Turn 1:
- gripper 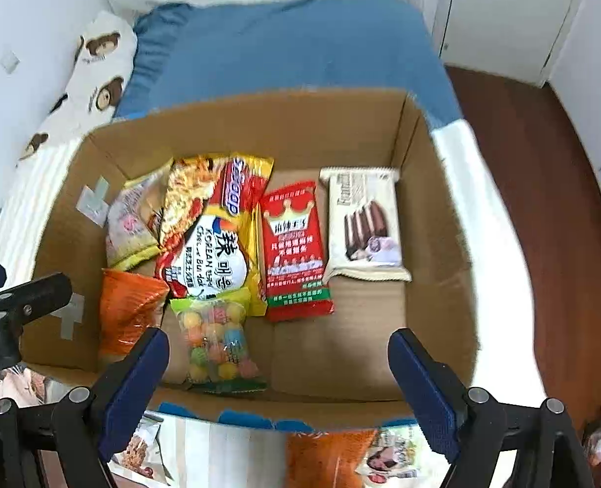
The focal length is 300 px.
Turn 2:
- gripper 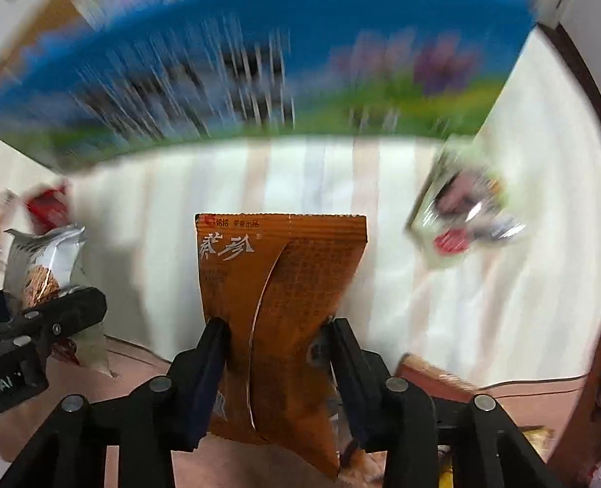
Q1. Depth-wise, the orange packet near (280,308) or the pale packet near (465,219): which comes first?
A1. the orange packet

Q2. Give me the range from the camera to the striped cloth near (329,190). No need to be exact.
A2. 16 centimeters

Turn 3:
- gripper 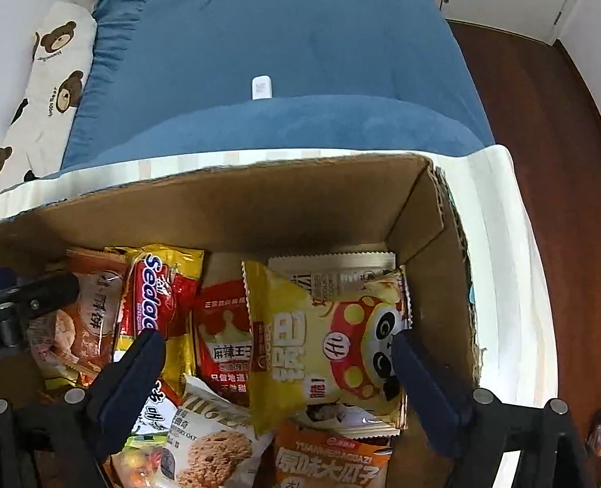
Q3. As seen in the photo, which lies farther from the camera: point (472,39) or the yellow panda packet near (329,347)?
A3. point (472,39)

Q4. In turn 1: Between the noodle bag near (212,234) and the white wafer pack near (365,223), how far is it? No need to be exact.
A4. 14 centimeters

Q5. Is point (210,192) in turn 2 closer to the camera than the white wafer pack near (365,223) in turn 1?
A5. yep

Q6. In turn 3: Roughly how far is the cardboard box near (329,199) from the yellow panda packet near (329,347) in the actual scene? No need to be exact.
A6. 7 centimeters

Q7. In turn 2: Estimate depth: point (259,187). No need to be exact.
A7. 17 centimeters

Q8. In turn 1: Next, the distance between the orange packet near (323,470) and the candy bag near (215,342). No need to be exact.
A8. 15 centimeters

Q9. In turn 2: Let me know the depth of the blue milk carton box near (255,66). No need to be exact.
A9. 11 centimeters

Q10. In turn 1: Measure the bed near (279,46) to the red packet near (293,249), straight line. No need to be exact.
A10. 95 centimeters

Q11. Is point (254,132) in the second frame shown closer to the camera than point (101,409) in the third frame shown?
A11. nope

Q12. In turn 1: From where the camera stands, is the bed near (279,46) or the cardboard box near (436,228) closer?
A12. the cardboard box

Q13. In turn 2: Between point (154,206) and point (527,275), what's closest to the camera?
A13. point (527,275)

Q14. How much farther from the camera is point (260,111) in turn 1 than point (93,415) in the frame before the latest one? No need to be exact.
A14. 19 centimeters

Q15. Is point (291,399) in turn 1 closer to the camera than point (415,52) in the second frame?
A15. nope

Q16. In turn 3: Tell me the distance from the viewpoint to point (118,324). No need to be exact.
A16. 17 centimeters

